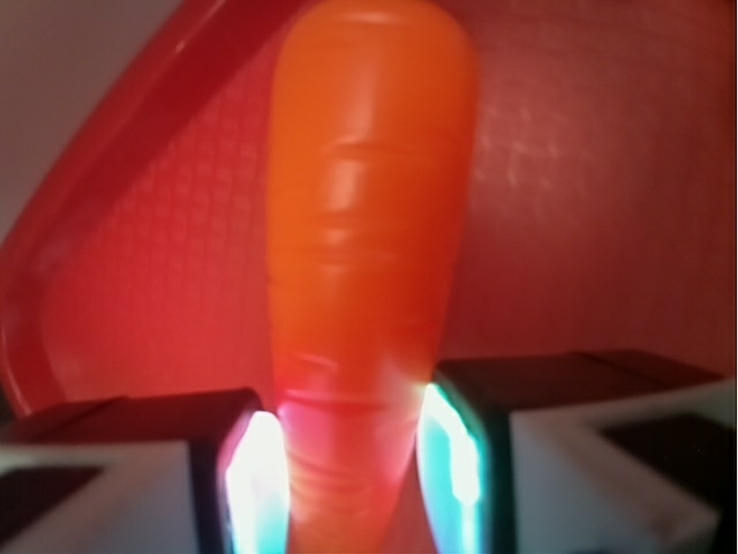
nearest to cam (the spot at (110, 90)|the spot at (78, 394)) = spot at (110, 90)
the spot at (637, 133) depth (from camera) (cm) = 8.6
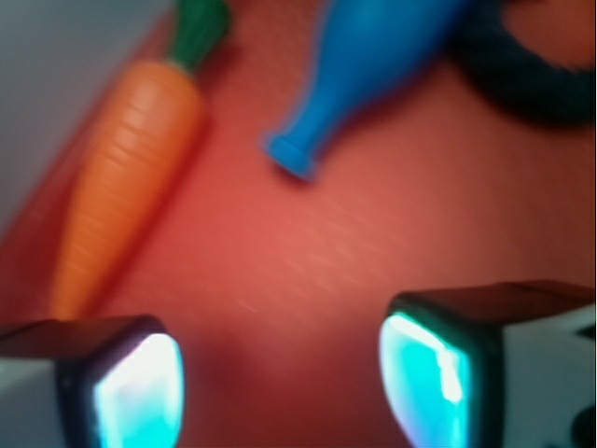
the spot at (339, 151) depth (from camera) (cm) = 9.8
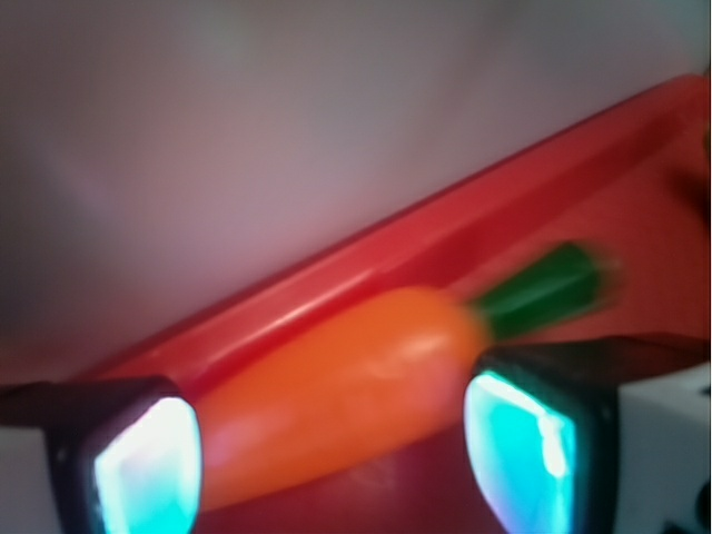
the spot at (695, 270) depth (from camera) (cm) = 9.9
